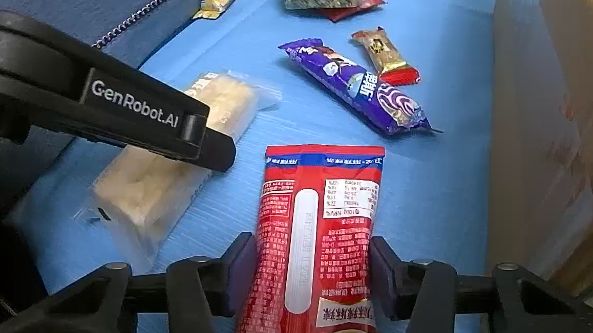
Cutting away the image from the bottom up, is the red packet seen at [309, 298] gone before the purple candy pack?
Yes
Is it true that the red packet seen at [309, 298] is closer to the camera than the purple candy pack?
Yes
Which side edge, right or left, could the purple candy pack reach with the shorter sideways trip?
Right
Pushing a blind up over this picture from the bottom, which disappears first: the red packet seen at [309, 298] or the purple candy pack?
The red packet
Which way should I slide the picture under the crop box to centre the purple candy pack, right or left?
Left
